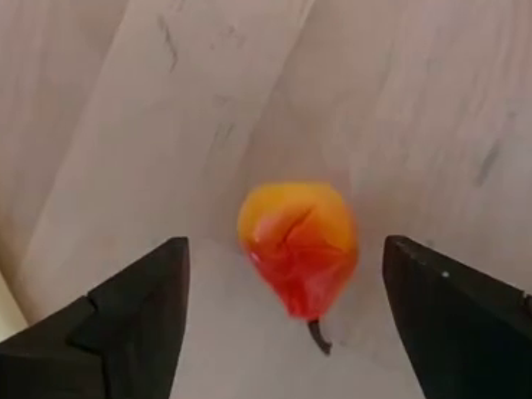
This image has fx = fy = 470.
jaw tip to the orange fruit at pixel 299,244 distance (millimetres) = 4
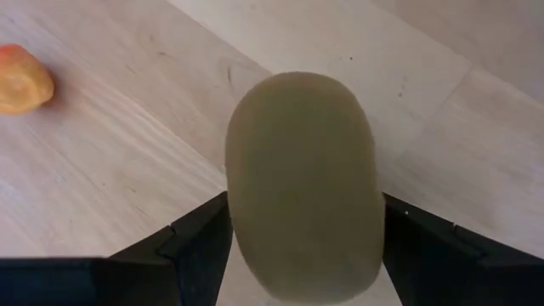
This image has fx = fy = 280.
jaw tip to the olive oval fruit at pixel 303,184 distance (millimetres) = 32
